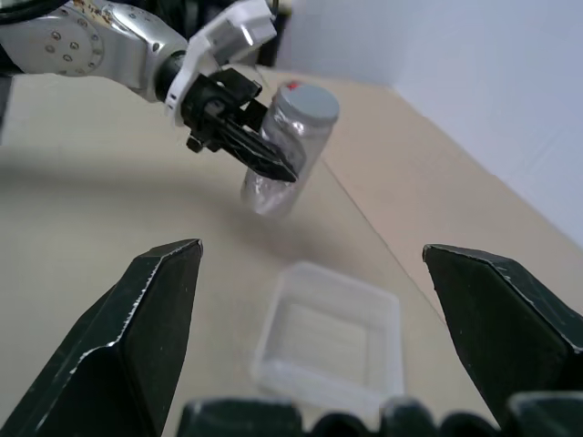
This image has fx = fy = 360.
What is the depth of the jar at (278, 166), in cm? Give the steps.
Real size ≈ 12.3 cm
Opposite edges: (257, 213), (315, 86)
Apparent size = √((315 - 257)² + (213 - 86)²) = 140 px
Depth = focal length · real size / apparent size = 360 · 12.3 / 140 = 31.6 cm
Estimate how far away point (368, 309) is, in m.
0.34
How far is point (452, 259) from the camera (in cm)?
8.8
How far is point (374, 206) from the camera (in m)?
0.49
